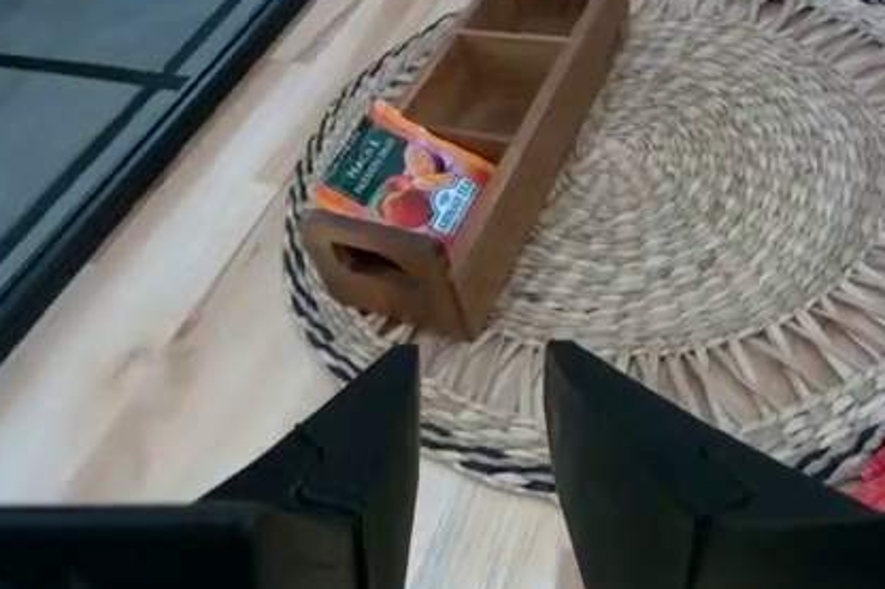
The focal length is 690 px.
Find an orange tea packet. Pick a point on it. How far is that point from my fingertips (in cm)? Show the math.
Where the fingertips would meet: pixel (486, 377), depth ≈ 11.0 cm
Orange tea packet: pixel (407, 179), depth ≈ 31.3 cm
Ahead = object depth - fingertip depth = 31.3 - 11.0 = 20.3 cm
Right of the fingertips ≈ -1.7 cm
Down from the fingertips ≈ -5.4 cm
Straight-line distance = √(ahead² + right² + down²) = √(20.3² + (-1.7)² + (-5.4)²) = 21.1 cm
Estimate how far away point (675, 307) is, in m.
0.30
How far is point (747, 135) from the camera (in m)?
0.36
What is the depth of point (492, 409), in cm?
29.3
